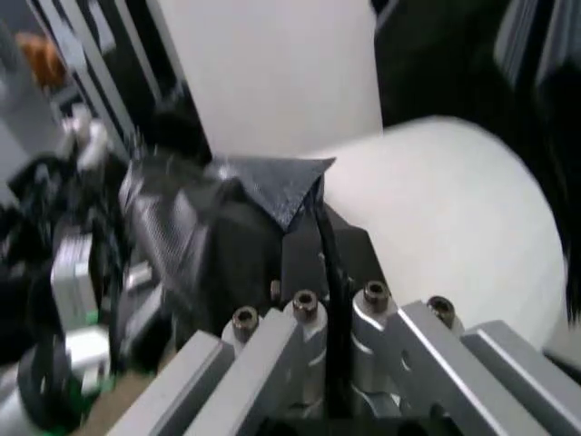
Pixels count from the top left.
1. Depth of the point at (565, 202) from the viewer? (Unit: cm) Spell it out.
Twenty-seven centimetres.
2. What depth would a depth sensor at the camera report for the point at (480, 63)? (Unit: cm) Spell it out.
Thirty centimetres.
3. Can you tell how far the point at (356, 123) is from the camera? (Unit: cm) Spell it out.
Fifty-one centimetres.
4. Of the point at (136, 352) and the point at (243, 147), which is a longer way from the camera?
The point at (243, 147).
